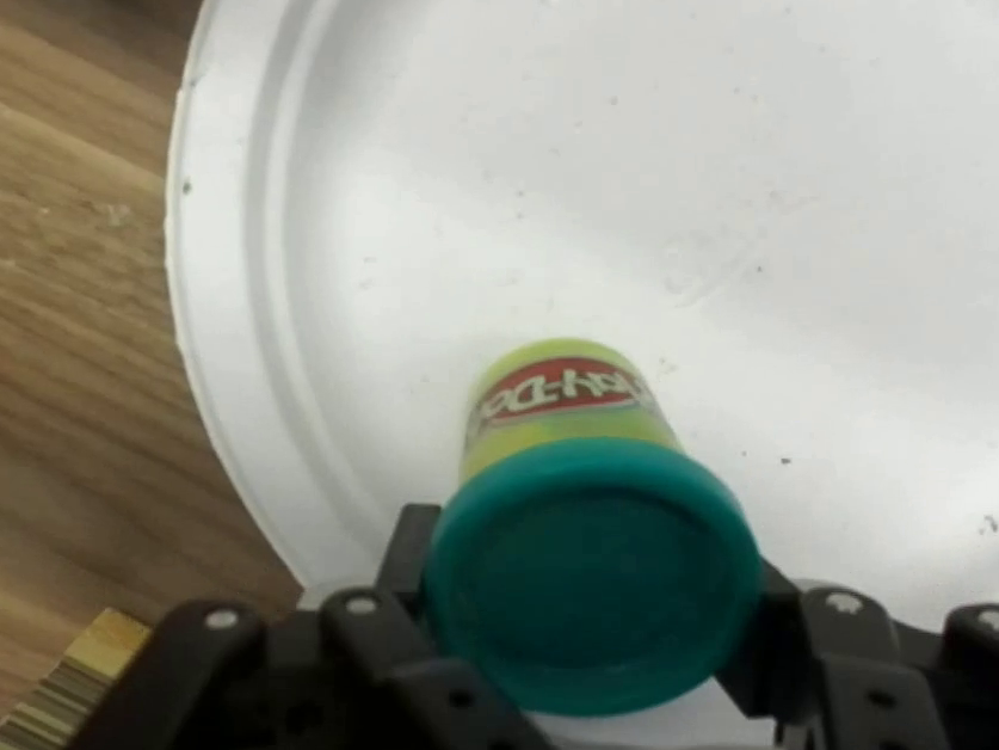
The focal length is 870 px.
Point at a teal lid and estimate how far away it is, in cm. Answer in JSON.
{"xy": [596, 563], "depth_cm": 13.4}
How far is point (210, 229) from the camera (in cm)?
17.1
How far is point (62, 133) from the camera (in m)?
0.184
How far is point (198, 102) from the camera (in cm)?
16.6
